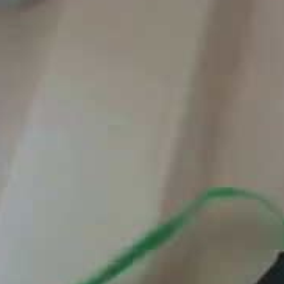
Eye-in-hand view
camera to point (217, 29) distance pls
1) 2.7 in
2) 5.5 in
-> 2
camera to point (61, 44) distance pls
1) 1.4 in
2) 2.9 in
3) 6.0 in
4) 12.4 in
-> 3
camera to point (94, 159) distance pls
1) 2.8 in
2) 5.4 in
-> 2
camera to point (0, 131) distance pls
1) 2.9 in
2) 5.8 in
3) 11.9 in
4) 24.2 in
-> 2
